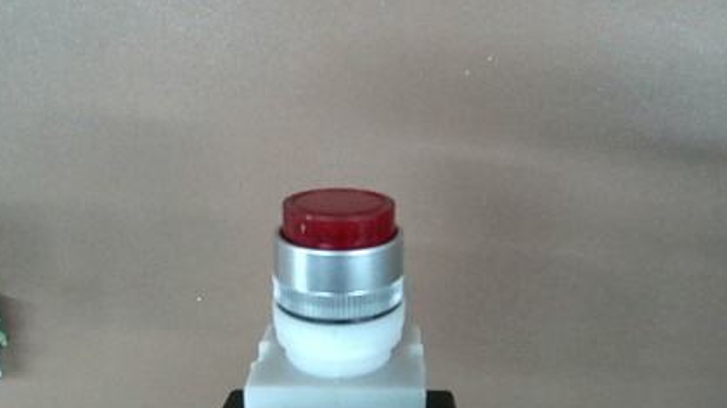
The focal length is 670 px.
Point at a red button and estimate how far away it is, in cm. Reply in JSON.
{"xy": [324, 218], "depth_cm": 13.1}
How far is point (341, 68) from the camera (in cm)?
24.8
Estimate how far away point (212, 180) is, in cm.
25.8
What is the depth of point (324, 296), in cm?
13.2
